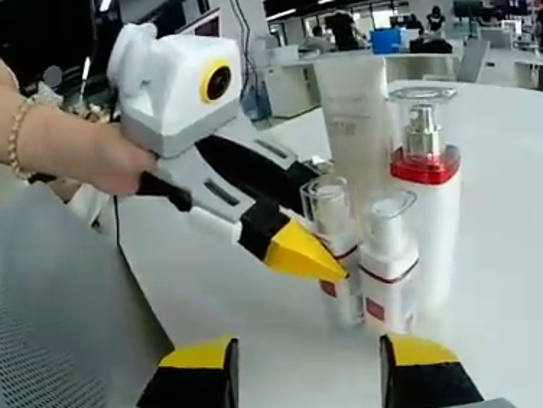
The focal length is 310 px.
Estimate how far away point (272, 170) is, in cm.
21.1
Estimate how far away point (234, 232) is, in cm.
17.0
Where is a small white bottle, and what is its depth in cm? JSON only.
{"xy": [389, 262], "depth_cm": 15.3}
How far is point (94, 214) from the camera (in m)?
1.448
